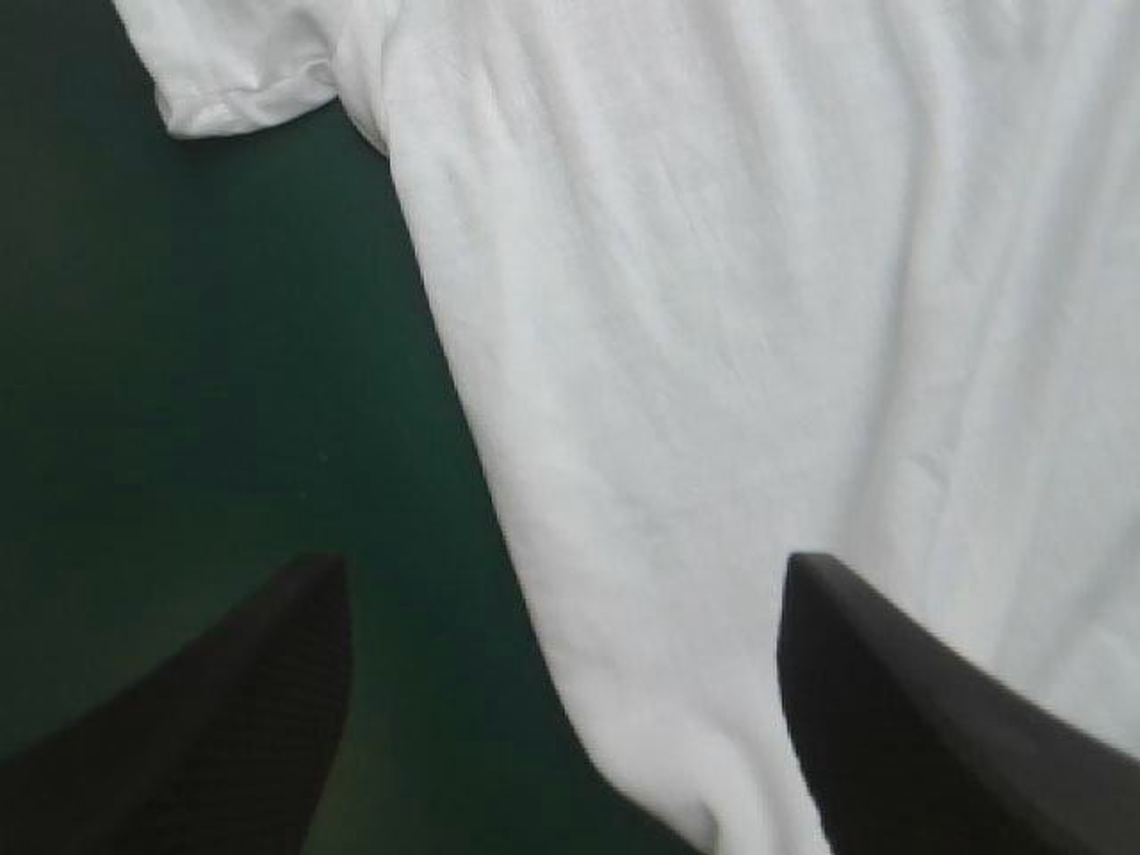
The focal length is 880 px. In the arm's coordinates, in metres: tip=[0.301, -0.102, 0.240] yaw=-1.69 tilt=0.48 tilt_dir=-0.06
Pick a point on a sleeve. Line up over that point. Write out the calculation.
Sleeve: pixel (239, 66)
Spot straight below the gripper: (584, 541)
Gap right in the image ~ -0.111 m
Gap up in the image ~ 0.159 m
Image right, in the arm's axes = (cos(yaw), sin(yaw)) = (cos(-1.69), sin(-1.69)) = (-0.119, -0.993)
Image up, in the arm's axes = (-sin(yaw), cos(yaw)) = (0.993, -0.119)
Move = gap right * image right + gap up * image up = -0.111 * (-0.119, -0.993) + 0.159 * (0.993, -0.119) = (0.171, 0.091) m
New position = tip + move = (0.301, -0.102) + (0.171, 0.091) = (0.472, -0.011) m
Distance to move = sqrt(0.171**2 + 0.091**2) = 0.194 m
Lined up before the move (within 0.02 m)? 0.194 >= 0.02, so no
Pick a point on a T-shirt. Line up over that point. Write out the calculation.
T-shirt: pixel (781, 271)
Spot straight below the gripper: (584, 541)
Gap right in the image ~ 0.064 m
Gap up in the image ~ 0.082 m
Image right, in the arm's axes = (cos(yaw), sin(yaw)) = (cos(-1.69), sin(-1.69)) = (-0.119, -0.993)
Image up, in the arm's axes = (-sin(yaw), cos(yaw)) = (0.993, -0.119)
Move = gap right * image right + gap up * image up = 0.064 * (-0.119, -0.993) + 0.082 * (0.993, -0.119) = (0.074, -0.073) m
New position = tip + move = (0.301, -0.102) + (0.074, -0.073) = (0.375, -0.175) m
Distance to move = sqrt(0.074**2 + (-0.073)**2) = 0.104 m
Lined up before the move (within 0.02 m)? 0.104 >= 0.02, so no
